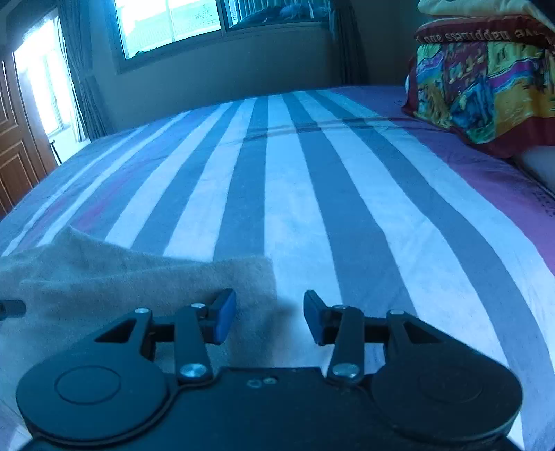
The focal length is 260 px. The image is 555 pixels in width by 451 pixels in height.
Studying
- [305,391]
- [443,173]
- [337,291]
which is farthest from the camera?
[443,173]

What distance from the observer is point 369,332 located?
86mm

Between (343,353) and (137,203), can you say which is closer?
(343,353)

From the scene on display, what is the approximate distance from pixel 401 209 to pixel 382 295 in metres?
0.105

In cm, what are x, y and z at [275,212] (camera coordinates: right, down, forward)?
(0.0, -2.5, 24.1)

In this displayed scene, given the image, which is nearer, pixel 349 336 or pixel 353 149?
pixel 349 336

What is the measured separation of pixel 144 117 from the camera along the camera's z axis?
1500 mm

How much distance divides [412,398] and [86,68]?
2115mm

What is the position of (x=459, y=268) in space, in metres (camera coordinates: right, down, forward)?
(0.134, 0.021, 0.154)

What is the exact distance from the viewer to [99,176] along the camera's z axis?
0.471m

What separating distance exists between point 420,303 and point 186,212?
0.237 m

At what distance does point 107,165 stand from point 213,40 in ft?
4.393

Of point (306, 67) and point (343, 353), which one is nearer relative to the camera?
point (343, 353)

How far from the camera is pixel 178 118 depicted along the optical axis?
0.854 metres

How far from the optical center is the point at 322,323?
96 mm

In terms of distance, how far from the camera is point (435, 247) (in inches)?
6.86

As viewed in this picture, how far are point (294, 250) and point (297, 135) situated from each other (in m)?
0.294

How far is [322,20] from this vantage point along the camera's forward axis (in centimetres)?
123.5

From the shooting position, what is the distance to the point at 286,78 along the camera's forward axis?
1.435m

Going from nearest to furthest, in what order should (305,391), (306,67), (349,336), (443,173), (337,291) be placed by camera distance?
(305,391) < (349,336) < (337,291) < (443,173) < (306,67)

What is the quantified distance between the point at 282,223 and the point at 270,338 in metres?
0.111

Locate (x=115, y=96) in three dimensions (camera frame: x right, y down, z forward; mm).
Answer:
(-1146, -1024, 1383)

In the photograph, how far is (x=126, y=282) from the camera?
14.2cm
